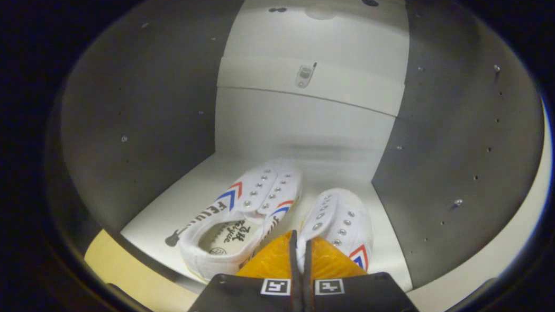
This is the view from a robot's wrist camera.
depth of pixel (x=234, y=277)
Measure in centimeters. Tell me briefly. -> 6.4 cm from the camera.
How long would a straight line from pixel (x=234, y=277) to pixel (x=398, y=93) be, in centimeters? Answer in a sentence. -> It's about 35.2 cm.
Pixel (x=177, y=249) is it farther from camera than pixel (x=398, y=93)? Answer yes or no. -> No.
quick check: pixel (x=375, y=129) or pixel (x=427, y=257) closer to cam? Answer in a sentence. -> Pretty sure it's pixel (x=427, y=257).
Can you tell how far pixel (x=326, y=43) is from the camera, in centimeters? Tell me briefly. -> Maybe 23.5 cm.
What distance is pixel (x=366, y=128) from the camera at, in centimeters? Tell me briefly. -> Looks like 27.9 cm.
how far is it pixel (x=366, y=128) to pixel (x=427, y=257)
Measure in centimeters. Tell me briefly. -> Roughly 25.8 cm in a straight line.
